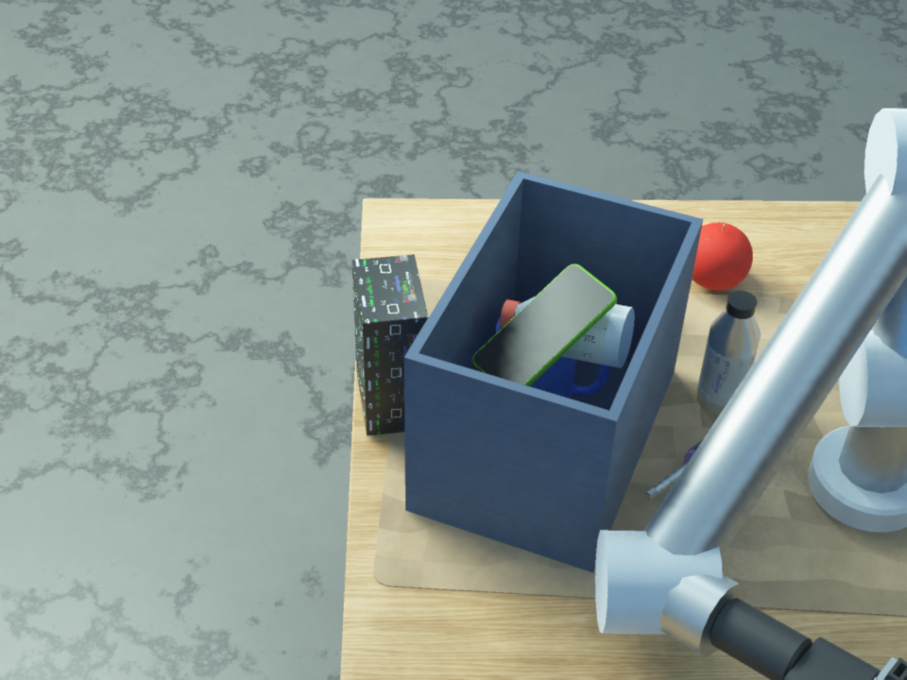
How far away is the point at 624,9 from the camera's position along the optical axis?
3.41 m

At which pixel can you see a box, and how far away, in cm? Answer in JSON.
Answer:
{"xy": [385, 335], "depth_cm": 136.4}

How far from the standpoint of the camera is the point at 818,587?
4.382 feet

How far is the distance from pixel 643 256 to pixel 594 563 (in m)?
0.33

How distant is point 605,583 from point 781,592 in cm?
22.6

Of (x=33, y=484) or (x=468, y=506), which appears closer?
(x=468, y=506)

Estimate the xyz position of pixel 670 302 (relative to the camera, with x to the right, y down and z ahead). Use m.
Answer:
(0.208, -0.036, 1.319)

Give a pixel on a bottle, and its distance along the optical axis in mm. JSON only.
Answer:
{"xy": [728, 351], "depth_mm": 1430}

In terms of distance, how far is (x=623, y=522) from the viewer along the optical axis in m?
1.39

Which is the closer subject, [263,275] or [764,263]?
[764,263]

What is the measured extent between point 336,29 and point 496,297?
200.5cm

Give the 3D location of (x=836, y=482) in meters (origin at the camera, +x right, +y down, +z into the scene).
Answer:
(0.387, 0.143, 1.386)

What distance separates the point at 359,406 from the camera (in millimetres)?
1497

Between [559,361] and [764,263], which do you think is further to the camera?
[764,263]

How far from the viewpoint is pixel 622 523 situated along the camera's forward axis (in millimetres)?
1387

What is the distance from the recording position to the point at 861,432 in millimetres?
1344

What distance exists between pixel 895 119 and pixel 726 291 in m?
0.46

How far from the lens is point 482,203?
1.75 metres

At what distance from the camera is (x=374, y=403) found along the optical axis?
1.43m
